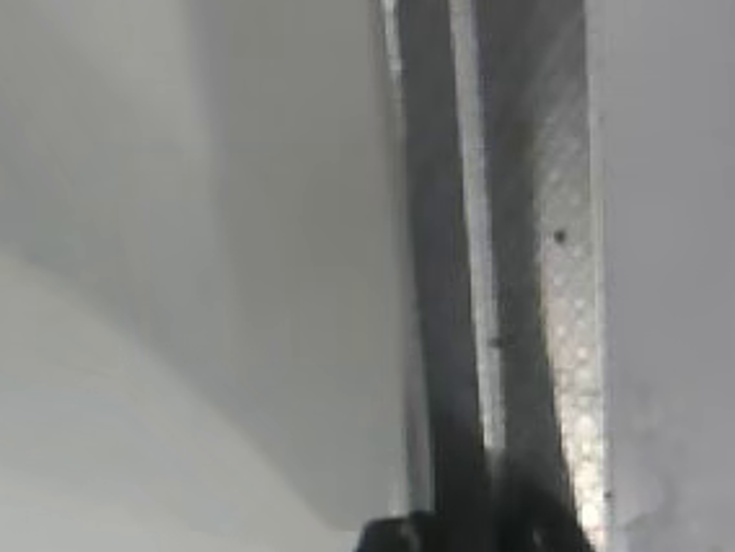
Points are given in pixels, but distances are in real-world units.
the spot at pixel 493,312 distance from the spot at pixel 529,483 = 1.9 centimeters.
straight-line distance the spot at pixel 474,472 to the spot at pixel 490,483 = 0.2 centimeters.
range the spot at pixel 58,115 to the spot at pixel 578,418 = 6.2 centimeters.
